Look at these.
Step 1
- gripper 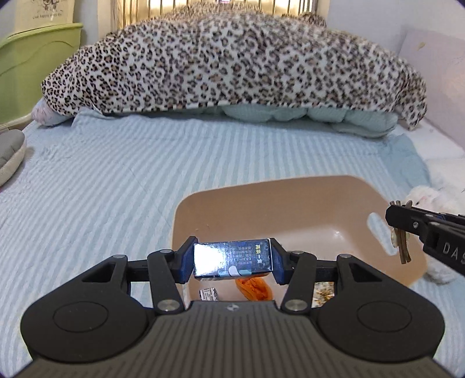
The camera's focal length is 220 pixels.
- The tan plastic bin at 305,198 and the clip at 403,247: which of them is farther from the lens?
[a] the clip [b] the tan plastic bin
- [b] the tan plastic bin
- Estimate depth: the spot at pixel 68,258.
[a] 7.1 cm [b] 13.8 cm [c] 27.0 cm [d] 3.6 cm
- [c] 27.0 cm
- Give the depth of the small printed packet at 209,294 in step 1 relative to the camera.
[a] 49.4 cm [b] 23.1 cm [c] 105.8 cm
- [b] 23.1 cm
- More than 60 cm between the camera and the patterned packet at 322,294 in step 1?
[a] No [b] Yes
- [a] No
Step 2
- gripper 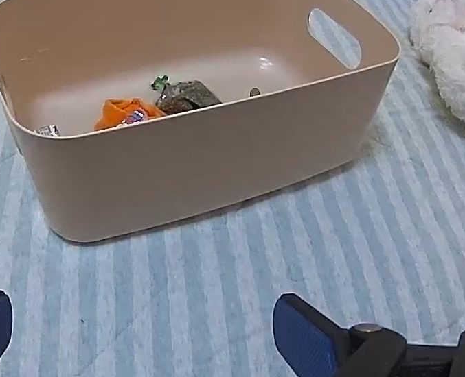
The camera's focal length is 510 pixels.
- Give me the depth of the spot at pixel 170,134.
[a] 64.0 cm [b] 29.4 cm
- [b] 29.4 cm
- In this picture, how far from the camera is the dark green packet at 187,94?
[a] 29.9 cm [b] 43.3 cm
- [b] 43.3 cm
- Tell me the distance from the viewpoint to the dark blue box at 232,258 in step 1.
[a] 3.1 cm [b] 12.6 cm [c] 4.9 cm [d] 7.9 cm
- [b] 12.6 cm
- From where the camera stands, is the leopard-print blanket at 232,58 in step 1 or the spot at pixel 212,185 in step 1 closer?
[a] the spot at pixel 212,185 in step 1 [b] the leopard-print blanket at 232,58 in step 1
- [a] the spot at pixel 212,185 in step 1
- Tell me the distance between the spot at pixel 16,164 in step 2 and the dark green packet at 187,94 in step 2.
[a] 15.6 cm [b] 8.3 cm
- [a] 15.6 cm
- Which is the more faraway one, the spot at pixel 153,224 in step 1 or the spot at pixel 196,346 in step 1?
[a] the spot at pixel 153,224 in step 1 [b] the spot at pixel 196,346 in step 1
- [a] the spot at pixel 153,224 in step 1
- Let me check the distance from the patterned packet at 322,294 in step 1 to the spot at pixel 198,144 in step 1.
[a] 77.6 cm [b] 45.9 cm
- [b] 45.9 cm
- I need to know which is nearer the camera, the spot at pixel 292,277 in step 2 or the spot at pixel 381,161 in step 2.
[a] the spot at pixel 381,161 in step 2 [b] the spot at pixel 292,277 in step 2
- [b] the spot at pixel 292,277 in step 2
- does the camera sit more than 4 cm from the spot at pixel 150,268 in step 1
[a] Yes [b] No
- [a] Yes
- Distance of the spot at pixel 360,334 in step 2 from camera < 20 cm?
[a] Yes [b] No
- [a] Yes
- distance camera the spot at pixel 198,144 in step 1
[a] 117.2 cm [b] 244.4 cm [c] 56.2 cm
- [c] 56.2 cm
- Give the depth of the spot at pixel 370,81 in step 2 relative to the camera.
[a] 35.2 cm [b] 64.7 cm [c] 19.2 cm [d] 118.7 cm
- [a] 35.2 cm
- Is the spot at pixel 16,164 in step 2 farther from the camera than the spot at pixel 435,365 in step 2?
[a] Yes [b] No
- [a] Yes
